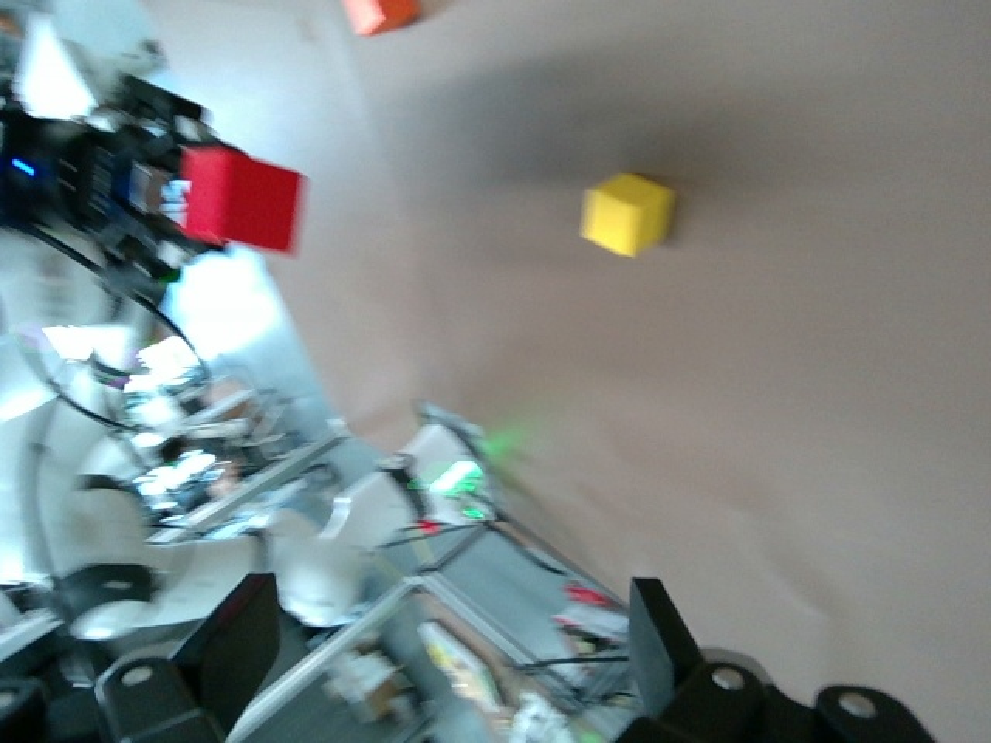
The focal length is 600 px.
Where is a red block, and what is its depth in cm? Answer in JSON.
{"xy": [242, 200], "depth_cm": 33.2}
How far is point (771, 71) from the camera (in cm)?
41.5
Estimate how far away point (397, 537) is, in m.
1.102
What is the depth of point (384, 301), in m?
1.063
